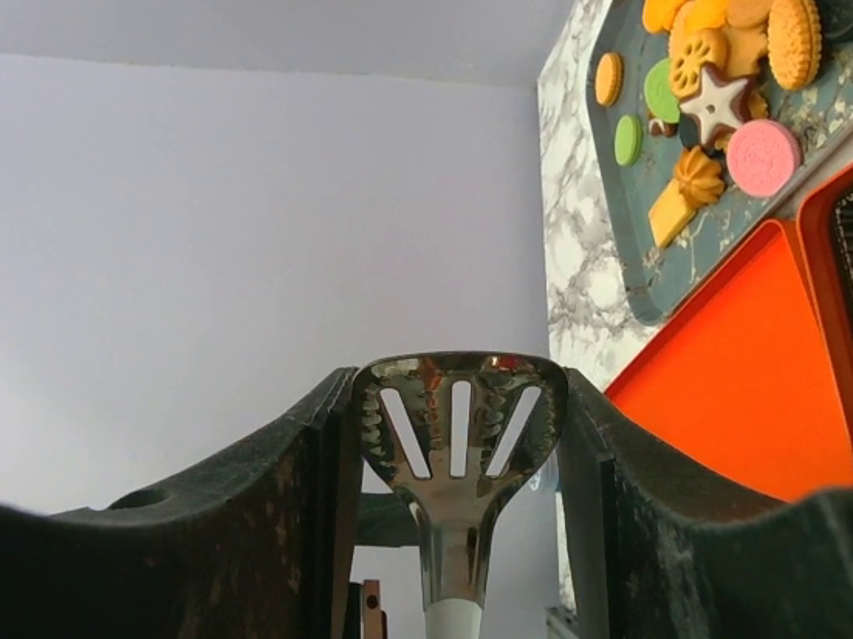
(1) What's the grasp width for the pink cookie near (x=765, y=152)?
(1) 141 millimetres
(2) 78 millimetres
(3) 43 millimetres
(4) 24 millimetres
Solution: (3)
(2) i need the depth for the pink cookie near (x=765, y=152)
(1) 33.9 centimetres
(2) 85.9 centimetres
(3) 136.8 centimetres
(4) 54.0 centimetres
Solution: (1)
